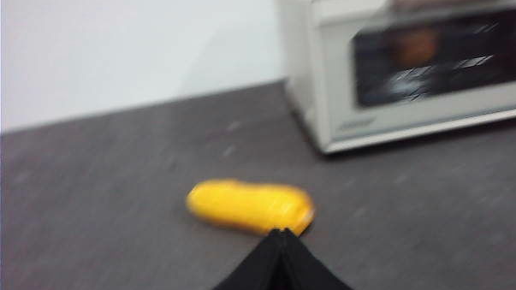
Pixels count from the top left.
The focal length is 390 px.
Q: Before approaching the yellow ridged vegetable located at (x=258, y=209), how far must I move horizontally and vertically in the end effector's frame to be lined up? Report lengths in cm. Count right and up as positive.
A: -2, -9
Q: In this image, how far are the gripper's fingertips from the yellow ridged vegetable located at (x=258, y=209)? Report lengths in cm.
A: 24
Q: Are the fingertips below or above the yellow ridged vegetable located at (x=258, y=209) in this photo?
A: below
